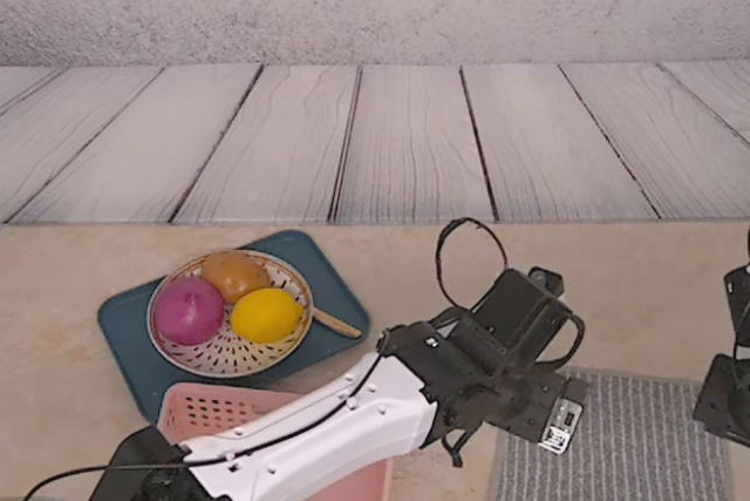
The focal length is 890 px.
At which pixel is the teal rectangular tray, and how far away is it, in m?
(327, 291), 1.154 m
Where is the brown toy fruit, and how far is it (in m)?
(236, 275), 1.110 m
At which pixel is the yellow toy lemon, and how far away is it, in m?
(270, 315), 1.080 m
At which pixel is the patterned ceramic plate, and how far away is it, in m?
(229, 356), 1.083 m
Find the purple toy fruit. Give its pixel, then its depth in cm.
(186, 310), 105.7 cm
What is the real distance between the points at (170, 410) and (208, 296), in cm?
17.7
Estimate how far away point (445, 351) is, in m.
0.647
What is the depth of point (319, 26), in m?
1.043
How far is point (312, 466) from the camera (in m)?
0.555
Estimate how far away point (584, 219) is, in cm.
126.3
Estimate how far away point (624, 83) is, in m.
1.100
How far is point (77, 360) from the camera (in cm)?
109.7
